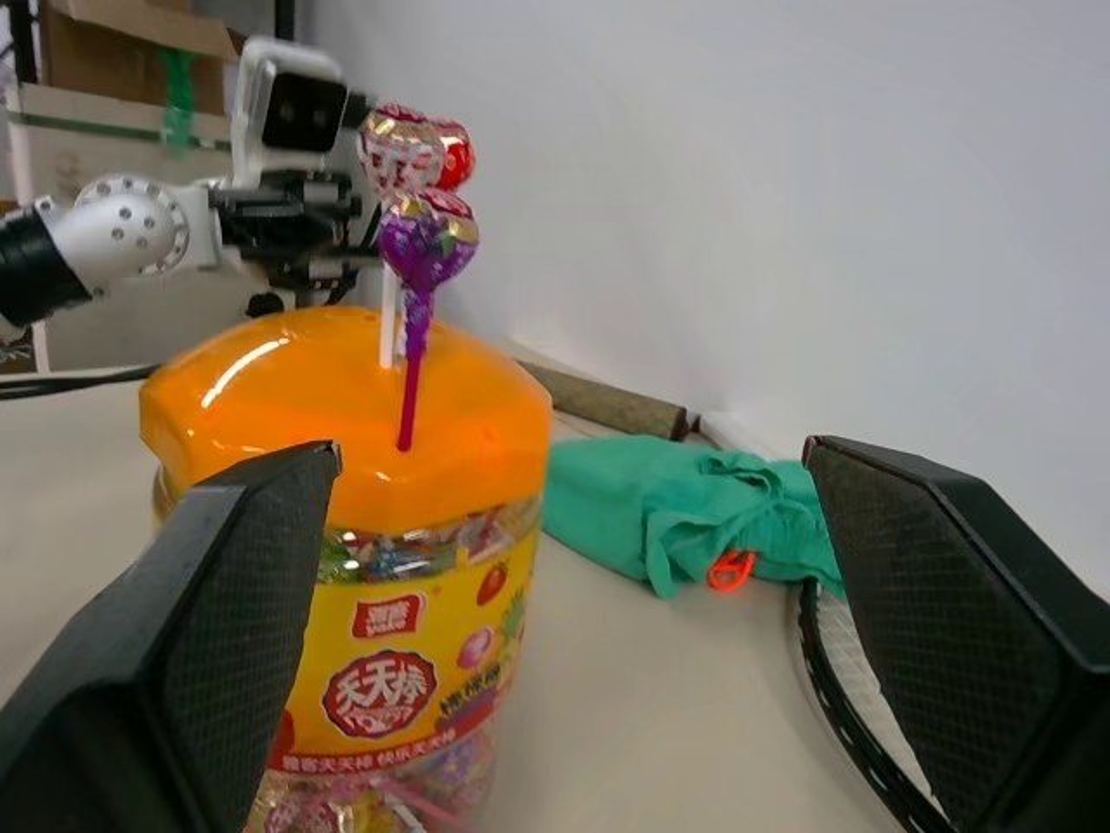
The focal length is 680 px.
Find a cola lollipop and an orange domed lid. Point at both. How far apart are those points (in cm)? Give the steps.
Cola lollipop: pixel (429, 229), depth ≈ 16.7 cm
Orange domed lid: pixel (283, 380), depth ≈ 19.7 cm
Offset across the image ≈ 5.9 cm
Depth offset = 19.7 - 16.7 = 3.0 cm
Distance = √(offset across the image² + depth offset²) = √(5.9² + 3.0²) = 6.6 cm
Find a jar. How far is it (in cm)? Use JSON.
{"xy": [387, 738], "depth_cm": 22.0}
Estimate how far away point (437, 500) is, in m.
0.195
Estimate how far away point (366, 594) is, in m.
0.197
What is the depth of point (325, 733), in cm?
21.3
